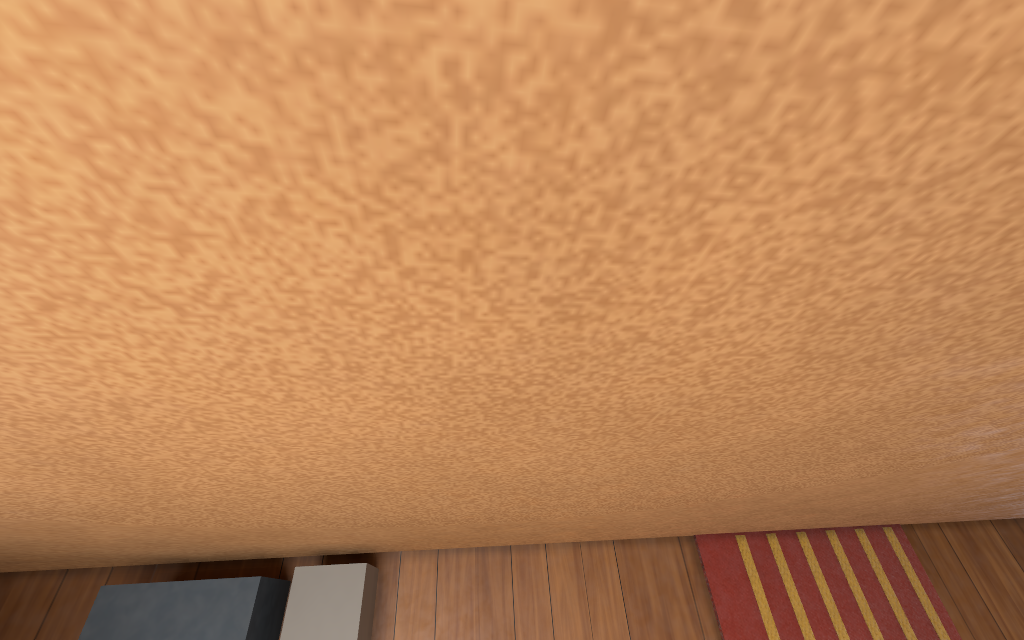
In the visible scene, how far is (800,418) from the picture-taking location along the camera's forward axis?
1.708 feet

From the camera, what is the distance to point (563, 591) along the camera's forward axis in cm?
143.1

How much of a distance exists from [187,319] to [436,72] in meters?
0.245

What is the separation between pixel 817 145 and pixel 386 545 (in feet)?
4.803

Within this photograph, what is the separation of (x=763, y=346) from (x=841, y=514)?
142.4 centimetres

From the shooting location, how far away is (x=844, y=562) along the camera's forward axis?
1567 millimetres

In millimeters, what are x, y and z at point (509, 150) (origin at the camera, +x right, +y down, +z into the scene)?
(-1, -78, 188)

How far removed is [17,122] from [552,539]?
1.552m

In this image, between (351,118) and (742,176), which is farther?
(742,176)

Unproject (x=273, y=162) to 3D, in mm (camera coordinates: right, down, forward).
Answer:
(-108, -72, 186)

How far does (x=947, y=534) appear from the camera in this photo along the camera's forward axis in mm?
1704

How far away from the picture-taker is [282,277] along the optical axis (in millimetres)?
249

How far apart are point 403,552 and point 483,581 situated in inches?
11.73

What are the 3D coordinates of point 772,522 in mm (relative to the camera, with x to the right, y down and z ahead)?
(887, 690, 1392)

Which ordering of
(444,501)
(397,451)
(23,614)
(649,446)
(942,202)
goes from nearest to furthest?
1. (942,202)
2. (397,451)
3. (649,446)
4. (444,501)
5. (23,614)

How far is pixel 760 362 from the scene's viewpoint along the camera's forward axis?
1.255ft

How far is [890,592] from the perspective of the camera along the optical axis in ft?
5.006

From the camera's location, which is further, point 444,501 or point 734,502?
point 734,502

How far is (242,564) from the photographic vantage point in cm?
136.9

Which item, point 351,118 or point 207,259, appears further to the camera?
point 207,259

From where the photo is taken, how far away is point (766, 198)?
0.722 ft

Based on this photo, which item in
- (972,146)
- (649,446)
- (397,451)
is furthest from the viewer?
(649,446)

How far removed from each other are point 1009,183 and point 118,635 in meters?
1.754
